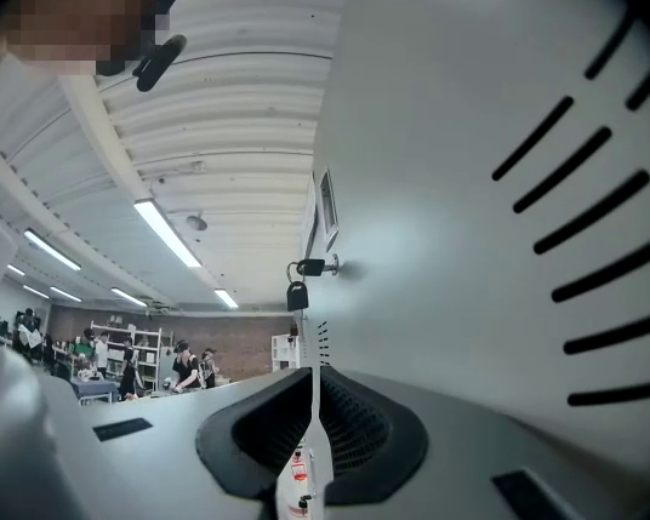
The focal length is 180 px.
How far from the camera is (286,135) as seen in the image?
126.0cm

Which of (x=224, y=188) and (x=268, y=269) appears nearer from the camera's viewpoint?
(x=224, y=188)

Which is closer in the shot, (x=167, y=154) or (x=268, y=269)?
(x=167, y=154)

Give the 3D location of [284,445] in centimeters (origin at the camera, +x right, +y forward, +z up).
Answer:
(-1.8, 6.0, -8.7)

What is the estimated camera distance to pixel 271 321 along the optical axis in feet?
14.831

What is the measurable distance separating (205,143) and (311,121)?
82.9 centimetres

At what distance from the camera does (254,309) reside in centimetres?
448.2

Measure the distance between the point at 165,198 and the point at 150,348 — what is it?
4.191 metres

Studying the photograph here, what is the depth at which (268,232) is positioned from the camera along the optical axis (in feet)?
7.466

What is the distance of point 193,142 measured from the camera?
112.7cm

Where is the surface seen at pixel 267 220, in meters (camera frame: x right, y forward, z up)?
(-0.666, 2.074, 0.475)

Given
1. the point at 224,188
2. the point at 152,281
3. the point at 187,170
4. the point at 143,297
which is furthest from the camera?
the point at 143,297

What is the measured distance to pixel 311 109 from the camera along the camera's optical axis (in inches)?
43.80

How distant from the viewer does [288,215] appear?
2.051 meters

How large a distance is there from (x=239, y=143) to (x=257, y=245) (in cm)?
147.8

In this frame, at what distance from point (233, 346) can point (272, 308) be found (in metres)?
1.399

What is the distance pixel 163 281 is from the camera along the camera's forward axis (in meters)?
2.973

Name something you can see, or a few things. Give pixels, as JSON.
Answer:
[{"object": "door", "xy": [507, 115]}, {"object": "key", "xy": [308, 267]}]
